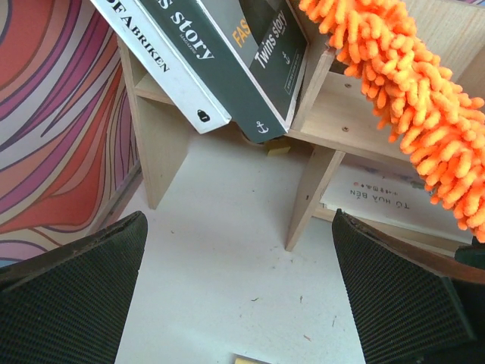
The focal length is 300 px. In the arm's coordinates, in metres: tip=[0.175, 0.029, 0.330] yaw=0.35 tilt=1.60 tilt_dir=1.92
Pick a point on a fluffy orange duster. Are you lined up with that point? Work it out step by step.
Fluffy orange duster: at (425, 108)
Spot straight below the gripper: (210, 356)
Offset right in the image ≈ 0.130 m
Offset up in the image ≈ 0.090 m
Image right, in the arm's axes = (cos(yaw), sin(yaw)) = (cos(0.35), sin(0.35)) = (0.939, 0.343)
Image up, in the arm's axes = (-sin(yaw), cos(yaw)) = (-0.343, 0.939)
Move = offset right × image right + offset up × image up = 0.130 × (0.939, 0.343) + 0.090 × (-0.343, 0.939) = (0.091, 0.129) m
New position = tip + move = (0.175, 0.029) + (0.091, 0.129) = (0.266, 0.158) m
Length of the move = √(0.091² + 0.129²) = 0.158 m
Lined up (within 0.02 m)? 0.158 ≥ 0.02, so no
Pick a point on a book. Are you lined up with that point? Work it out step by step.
Book: at (145, 39)
Spot straight below the gripper: (210, 356)
Offset right in the image ≈ -0.076 m
Offset up in the image ≈ 0.156 m
Image right, in the arm's axes = (cos(yaw), sin(yaw)) = (cos(0.35), sin(0.35)) = (0.939, 0.343)
Image up, in the arm's axes = (-sin(yaw), cos(yaw)) = (-0.343, 0.939)
Move = offset right × image right + offset up × image up = -0.076 × (0.939, 0.343) + 0.156 × (-0.343, 0.939) = (-0.125, 0.120) m
New position = tip + move = (0.175, 0.029) + (-0.125, 0.120) = (0.050, 0.149) m
Length of the move = √((-0.125)² + 0.120²) = 0.173 m
Lined up (within 0.02 m)? 0.173 ≥ 0.02, so no
